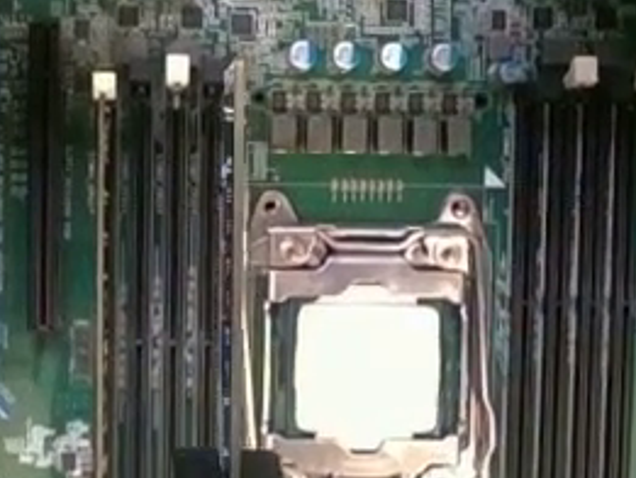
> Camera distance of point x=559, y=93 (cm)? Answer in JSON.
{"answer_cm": 29.3}
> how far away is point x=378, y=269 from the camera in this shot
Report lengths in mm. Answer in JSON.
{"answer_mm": 291}
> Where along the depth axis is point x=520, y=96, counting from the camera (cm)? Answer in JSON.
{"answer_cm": 29.5}
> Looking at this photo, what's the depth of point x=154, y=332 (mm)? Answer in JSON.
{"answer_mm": 283}
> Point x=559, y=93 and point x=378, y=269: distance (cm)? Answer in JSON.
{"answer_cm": 7.3}
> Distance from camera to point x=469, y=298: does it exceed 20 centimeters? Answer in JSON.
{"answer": true}
